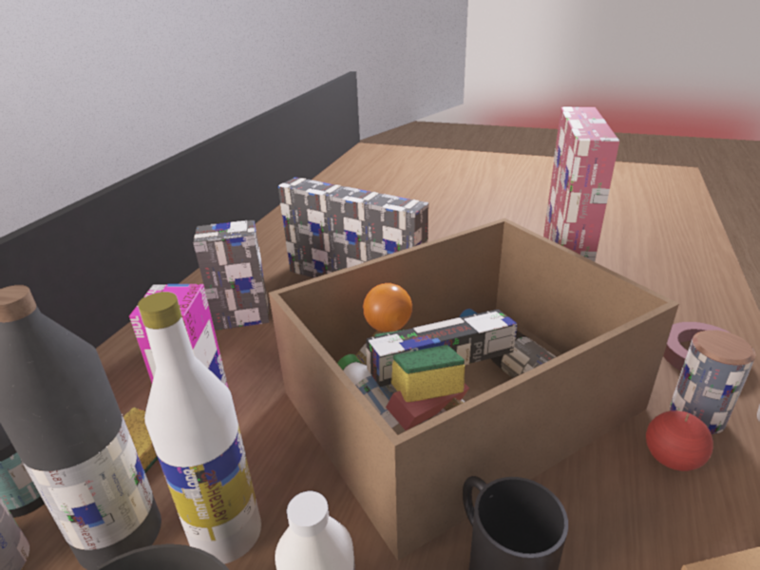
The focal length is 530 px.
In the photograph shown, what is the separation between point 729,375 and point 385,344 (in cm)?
40.5

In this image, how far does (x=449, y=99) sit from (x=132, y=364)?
506.1 cm

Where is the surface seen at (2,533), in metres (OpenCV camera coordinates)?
(-0.372, 0.245, 0.526)

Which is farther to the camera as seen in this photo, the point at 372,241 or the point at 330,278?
the point at 372,241

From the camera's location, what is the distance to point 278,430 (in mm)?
710

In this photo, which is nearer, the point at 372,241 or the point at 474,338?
the point at 474,338

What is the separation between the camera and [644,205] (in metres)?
1.29

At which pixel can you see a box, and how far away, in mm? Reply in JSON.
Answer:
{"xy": [232, 274], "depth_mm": 861}

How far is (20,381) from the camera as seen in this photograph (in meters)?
0.43

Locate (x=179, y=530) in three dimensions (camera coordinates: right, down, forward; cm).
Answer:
(-22.1, 27.1, 58.9)

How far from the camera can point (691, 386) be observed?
0.66 metres

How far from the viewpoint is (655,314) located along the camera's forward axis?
615mm

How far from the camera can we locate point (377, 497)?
21.50 inches

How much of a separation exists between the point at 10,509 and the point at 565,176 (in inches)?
33.79

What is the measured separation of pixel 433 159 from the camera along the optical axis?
1642mm

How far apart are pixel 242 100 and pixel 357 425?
348.1 centimetres

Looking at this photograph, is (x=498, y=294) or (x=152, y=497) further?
(x=498, y=294)

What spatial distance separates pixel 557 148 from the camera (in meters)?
0.94
